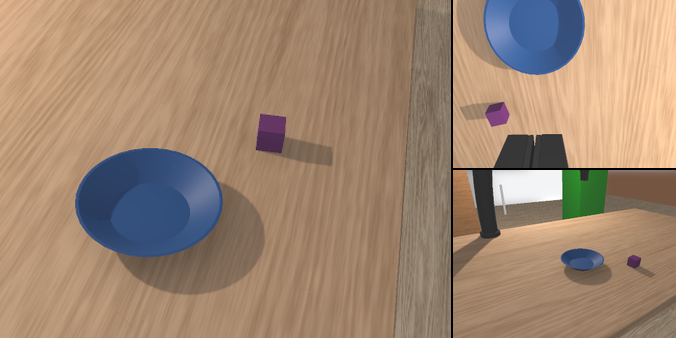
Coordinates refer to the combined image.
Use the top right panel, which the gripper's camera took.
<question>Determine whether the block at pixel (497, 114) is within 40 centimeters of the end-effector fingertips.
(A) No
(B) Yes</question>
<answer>B</answer>
